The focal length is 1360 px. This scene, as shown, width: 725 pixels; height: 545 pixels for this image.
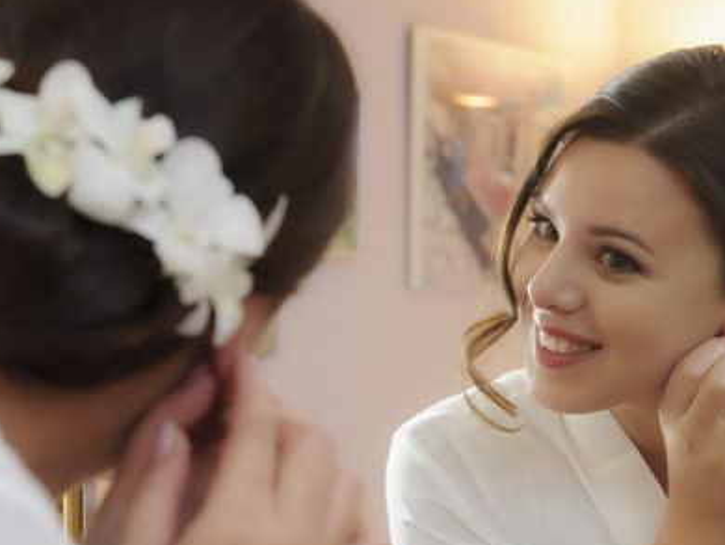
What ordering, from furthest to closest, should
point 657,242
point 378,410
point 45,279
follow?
1. point 378,410
2. point 657,242
3. point 45,279

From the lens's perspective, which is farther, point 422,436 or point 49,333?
point 422,436

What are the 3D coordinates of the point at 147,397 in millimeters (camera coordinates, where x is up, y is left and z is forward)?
(-64, 109, 698)

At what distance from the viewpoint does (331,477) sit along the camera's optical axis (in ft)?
2.31

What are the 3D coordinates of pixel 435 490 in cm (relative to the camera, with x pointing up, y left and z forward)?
(-20, -7, 122)

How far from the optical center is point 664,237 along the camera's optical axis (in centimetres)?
115

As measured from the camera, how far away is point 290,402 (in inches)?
87.9

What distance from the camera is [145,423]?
701 millimetres

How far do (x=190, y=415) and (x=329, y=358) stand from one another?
5.28ft

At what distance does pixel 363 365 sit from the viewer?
2.40m

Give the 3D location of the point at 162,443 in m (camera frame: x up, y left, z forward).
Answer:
(-0.09, 0.10, 0.69)

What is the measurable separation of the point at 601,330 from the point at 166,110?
0.61 m

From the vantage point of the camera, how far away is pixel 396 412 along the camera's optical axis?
2.47 meters

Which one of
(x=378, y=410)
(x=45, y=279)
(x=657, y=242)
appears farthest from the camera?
(x=378, y=410)

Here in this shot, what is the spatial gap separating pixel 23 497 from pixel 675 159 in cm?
75

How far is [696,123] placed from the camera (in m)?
1.15

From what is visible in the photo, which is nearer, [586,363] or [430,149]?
[586,363]

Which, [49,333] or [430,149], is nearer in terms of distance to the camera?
[49,333]

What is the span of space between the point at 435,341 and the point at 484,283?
20cm

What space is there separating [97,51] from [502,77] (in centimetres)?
218

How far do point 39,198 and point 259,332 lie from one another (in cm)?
18

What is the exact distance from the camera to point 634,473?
123 centimetres

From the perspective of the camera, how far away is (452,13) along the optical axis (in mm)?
2620
